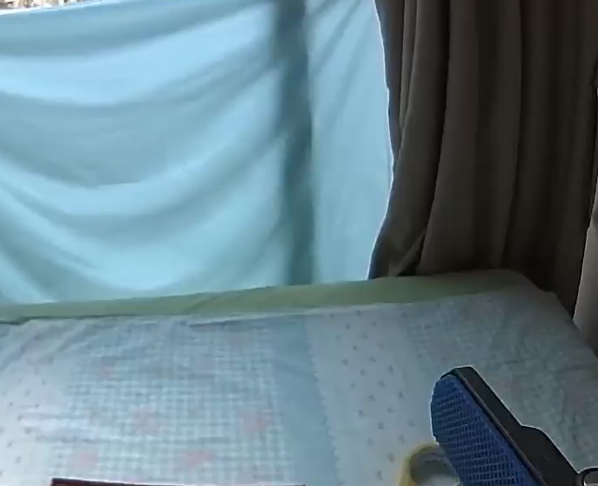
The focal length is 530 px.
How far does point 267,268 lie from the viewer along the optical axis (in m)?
1.263

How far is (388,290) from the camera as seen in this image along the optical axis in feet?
3.727

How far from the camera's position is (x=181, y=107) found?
3.589 feet

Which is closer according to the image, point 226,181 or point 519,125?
point 519,125

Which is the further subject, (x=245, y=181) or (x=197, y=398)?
(x=245, y=181)

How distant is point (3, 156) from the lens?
1.069 metres

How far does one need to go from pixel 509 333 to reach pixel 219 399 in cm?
57.9

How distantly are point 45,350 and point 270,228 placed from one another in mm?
572

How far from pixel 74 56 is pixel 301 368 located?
796mm

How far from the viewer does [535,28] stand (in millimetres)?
907

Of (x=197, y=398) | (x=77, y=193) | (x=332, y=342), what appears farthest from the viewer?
(x=77, y=193)

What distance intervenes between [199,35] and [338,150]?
0.393m

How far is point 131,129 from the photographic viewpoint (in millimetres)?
1094

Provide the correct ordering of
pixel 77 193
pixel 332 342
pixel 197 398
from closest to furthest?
pixel 197 398 → pixel 332 342 → pixel 77 193

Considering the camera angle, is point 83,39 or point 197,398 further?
point 83,39

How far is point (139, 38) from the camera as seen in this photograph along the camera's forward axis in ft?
3.385

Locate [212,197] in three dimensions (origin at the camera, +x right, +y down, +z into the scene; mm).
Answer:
(-193, -104, 1183)

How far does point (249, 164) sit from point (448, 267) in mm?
491

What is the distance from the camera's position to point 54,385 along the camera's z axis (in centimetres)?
83.0

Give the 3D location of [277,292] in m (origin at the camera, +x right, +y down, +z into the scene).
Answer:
(-0.044, 0.104, 1.128)

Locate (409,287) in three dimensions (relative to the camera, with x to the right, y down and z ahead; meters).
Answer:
(0.242, 0.096, 1.141)

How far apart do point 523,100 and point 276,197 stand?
58.4 cm

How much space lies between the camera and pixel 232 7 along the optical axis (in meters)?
1.038
